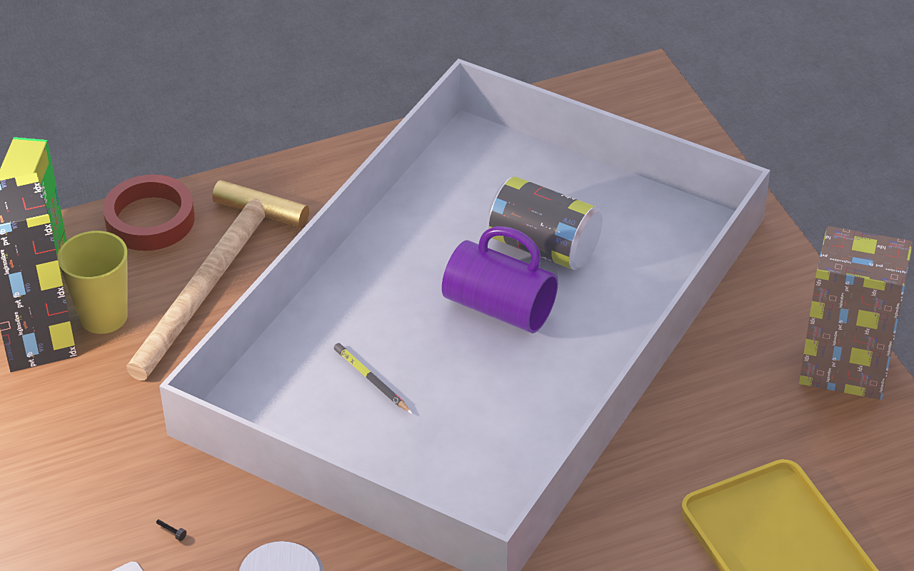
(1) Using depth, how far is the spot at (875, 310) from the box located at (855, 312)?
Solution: 2cm
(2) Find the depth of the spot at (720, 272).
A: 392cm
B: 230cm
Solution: B
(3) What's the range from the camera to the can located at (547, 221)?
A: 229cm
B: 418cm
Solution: A
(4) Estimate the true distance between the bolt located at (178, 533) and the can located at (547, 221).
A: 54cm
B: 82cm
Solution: A
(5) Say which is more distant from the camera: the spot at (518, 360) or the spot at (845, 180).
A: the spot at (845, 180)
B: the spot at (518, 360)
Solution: A
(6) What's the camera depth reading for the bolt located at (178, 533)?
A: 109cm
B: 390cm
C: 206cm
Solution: C
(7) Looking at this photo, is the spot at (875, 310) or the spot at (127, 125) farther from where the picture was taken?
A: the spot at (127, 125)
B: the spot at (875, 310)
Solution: A
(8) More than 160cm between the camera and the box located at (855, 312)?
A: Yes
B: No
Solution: A
